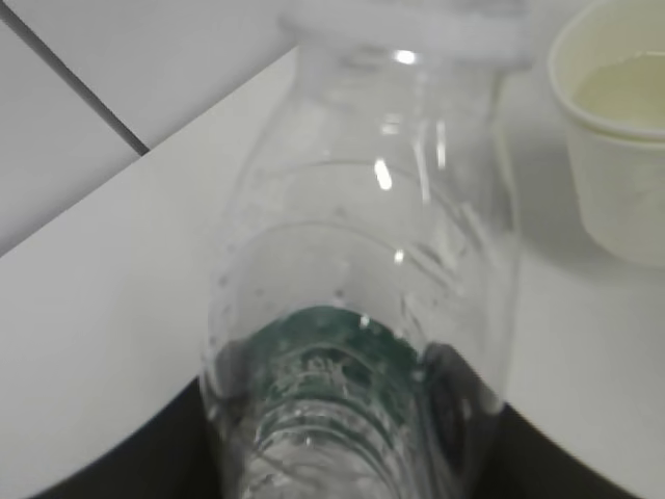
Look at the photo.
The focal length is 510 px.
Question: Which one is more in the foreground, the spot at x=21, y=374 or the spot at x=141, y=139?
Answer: The nearer one is the spot at x=21, y=374.

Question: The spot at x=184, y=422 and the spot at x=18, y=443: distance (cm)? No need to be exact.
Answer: I get 29 cm.

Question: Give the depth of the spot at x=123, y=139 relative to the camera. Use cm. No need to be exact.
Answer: I'd say 39 cm.

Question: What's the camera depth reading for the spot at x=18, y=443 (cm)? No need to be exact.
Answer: Roughly 31 cm from the viewpoint.

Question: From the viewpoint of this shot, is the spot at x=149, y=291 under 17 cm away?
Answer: no

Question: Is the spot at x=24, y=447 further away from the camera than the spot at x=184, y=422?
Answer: yes

